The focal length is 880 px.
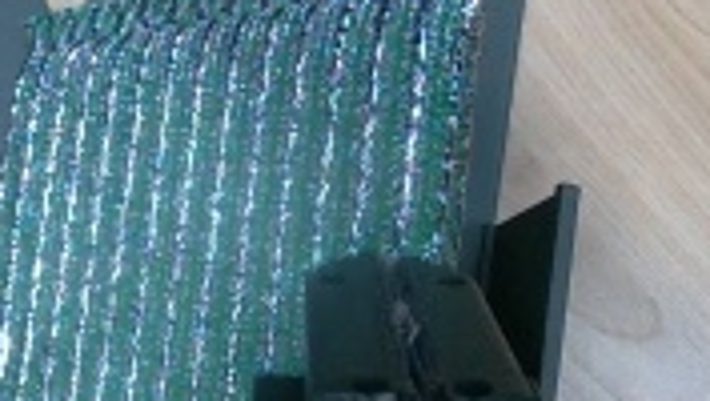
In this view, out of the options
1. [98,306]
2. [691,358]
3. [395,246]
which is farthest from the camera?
[691,358]

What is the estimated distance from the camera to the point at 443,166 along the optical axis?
12.1cm

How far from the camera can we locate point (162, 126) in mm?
150

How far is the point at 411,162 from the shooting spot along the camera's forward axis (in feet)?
0.41

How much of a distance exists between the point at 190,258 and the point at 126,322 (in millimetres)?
17

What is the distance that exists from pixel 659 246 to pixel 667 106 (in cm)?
3.1

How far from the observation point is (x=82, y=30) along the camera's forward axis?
165 mm

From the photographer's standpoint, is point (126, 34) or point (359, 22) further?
point (126, 34)

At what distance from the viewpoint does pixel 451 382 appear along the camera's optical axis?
8.0cm

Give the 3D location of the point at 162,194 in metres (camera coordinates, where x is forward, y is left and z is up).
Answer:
(0.147, 0.033, 0.001)

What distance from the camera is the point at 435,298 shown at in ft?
0.32

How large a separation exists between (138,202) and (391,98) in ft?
0.16

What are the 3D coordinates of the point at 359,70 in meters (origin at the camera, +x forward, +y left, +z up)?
(0.132, 0.000, 0.019)

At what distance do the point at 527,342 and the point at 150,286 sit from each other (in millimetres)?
65

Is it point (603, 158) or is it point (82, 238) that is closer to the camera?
point (82, 238)

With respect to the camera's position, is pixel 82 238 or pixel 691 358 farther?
pixel 691 358

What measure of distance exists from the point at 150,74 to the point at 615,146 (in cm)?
9.9

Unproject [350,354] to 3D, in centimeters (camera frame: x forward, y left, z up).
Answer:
(8.6, 0.0, -1.5)

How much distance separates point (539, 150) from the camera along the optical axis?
188mm

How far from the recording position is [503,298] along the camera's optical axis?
0.16 meters

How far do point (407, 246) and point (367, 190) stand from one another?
11mm

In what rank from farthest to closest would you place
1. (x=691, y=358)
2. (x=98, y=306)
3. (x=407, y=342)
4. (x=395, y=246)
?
(x=691, y=358) → (x=98, y=306) → (x=395, y=246) → (x=407, y=342)

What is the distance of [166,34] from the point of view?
155 millimetres
